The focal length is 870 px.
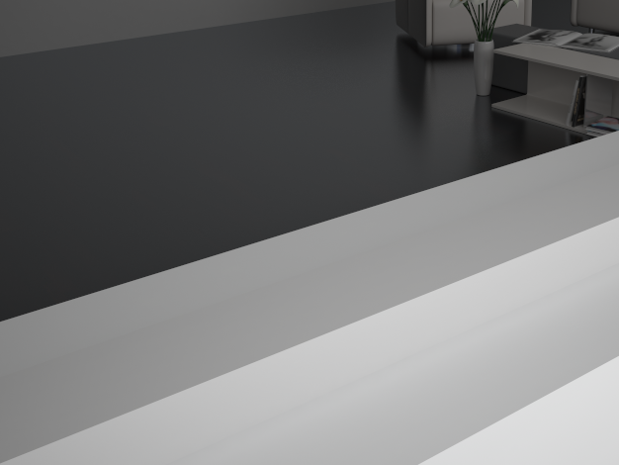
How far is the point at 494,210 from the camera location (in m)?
1.01

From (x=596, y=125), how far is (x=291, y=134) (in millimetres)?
1483

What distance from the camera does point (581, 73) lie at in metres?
4.34

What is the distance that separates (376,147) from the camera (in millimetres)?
4035

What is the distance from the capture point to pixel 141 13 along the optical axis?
256 inches

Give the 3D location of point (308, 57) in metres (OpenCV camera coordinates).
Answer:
(-0.01, -1.16, 5.75)

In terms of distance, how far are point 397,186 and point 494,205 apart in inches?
95.3

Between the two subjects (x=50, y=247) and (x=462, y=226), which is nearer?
(x=462, y=226)

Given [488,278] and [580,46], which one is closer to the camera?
[488,278]

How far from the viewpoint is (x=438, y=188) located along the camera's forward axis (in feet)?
4.07

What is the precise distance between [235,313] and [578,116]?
3627mm

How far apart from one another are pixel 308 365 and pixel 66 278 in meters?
2.34

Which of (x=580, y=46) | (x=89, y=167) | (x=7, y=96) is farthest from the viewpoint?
(x=7, y=96)

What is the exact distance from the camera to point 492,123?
14.1ft

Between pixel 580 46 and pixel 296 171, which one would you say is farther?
pixel 580 46

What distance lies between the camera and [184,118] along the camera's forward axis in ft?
15.1

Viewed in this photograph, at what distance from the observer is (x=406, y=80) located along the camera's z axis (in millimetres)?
5127

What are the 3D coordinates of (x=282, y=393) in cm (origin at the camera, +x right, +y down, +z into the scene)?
(-2, 14, 78)

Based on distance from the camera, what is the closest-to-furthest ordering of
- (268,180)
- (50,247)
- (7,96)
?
(50,247), (268,180), (7,96)

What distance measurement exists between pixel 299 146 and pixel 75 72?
7.09 ft

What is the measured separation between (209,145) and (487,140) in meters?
1.32

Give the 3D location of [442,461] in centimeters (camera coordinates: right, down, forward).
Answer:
(22, 37, 145)

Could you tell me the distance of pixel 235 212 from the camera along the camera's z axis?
342 cm
